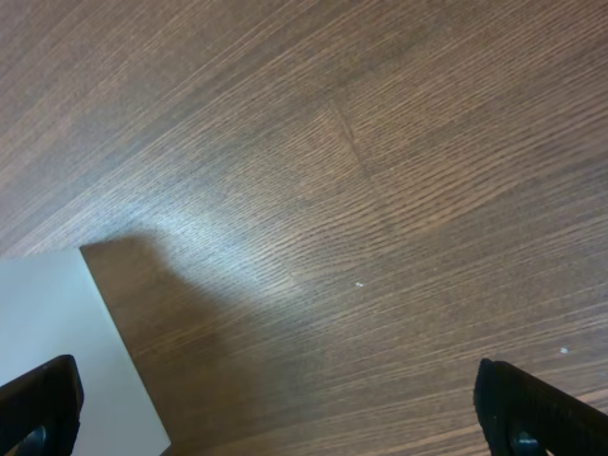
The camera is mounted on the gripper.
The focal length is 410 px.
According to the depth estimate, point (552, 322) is 9.3 inches from the camera.
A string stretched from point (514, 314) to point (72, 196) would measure 13.6 inches.
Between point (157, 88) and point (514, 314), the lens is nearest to point (514, 314).
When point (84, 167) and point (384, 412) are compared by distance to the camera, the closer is point (384, 412).
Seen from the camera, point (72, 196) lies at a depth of 13.5 inches.
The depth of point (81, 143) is 13.2 inches.
